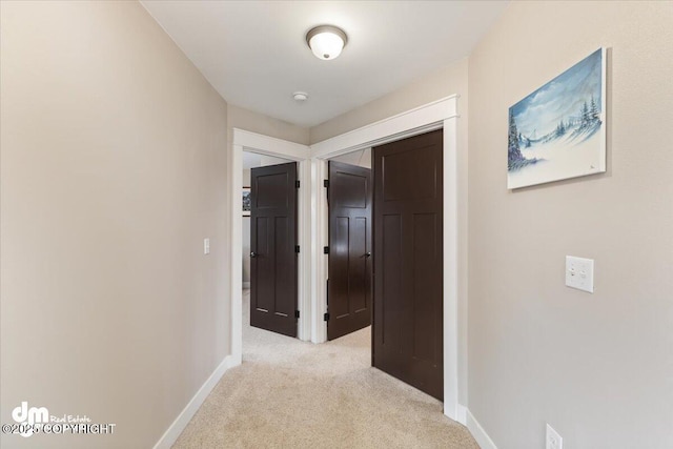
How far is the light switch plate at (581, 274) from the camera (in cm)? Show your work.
Endpoints: (579, 257), (579, 290)
True size ≈ 12.1 cm
Size in the image = 290 - 257 = 33 px
Focal length ≈ 290 px
Depth = focal length × true size / size in the image = 290 × 12.1 / 33 = 106.3 cm
